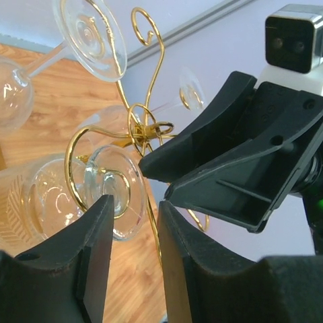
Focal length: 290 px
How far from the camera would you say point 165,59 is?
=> 88.5 centimeters
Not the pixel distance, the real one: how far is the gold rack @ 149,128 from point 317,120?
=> 12.7 centimeters
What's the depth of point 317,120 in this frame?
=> 19.6 centimeters
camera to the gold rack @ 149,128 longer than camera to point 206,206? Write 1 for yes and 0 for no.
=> 1
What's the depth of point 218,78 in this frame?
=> 83.2 centimeters
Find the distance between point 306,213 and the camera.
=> 30.1 centimeters
